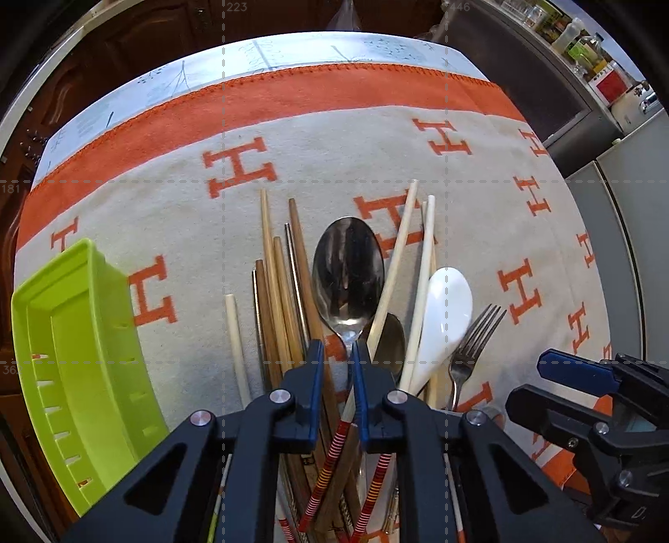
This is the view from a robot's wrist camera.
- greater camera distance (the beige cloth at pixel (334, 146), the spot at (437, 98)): The spot at (437, 98).
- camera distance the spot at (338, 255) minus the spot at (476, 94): -89 millimeters.
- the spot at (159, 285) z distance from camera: 133 millimeters.
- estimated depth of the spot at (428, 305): 140 millimeters.
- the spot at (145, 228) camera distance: 138 millimeters.
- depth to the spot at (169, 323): 131 millimeters.
